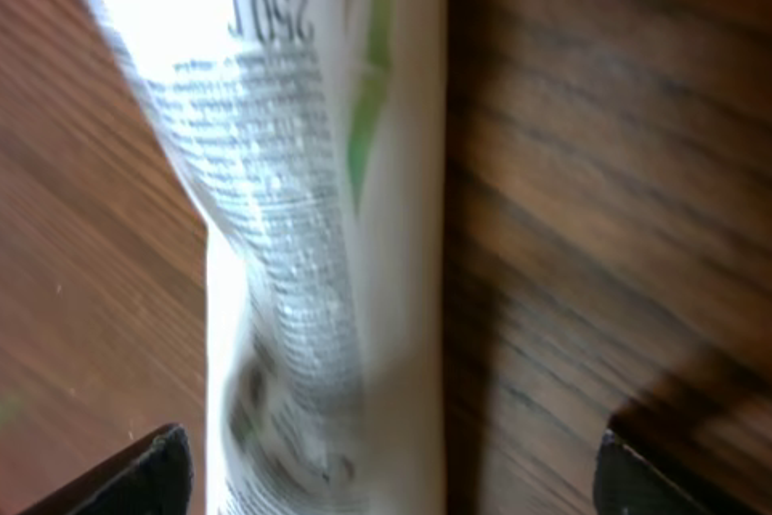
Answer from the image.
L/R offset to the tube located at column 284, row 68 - Left 0.014 m.
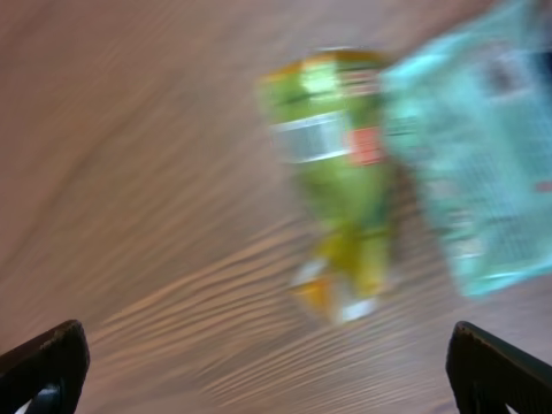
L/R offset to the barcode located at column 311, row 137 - Right 0.020 m.
